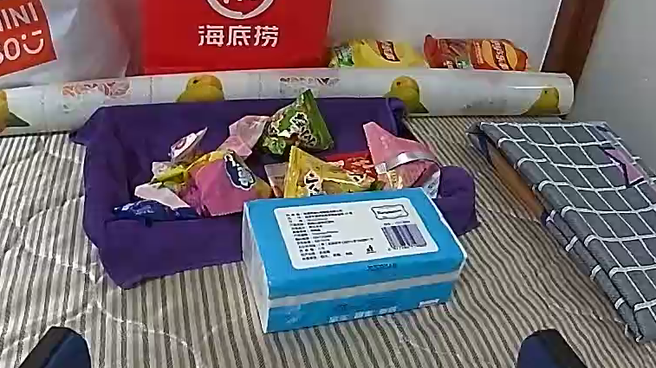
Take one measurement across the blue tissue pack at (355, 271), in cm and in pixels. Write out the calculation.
Physical span ~ 9.8 cm
Opposite edges: (343, 194), (363, 316)
Span in pixels = sqrt((363 - 343)**2 + (316 - 194)**2) = 124 px
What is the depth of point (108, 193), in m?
0.435
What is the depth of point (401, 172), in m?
0.477
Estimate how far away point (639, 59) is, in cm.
71.1
